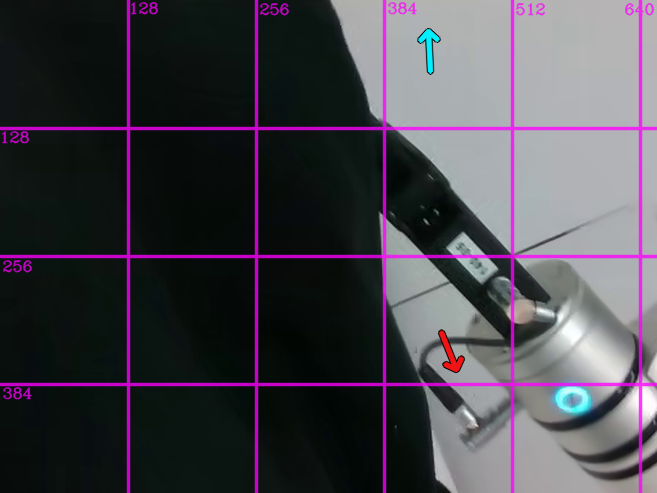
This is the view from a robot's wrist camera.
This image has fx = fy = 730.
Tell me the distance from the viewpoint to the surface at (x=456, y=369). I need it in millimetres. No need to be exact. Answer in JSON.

{"value_mm": 738}

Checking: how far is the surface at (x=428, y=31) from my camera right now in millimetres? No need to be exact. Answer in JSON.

{"value_mm": 768}

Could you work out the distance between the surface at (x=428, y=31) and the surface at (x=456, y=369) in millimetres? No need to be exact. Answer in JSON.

{"value_mm": 347}

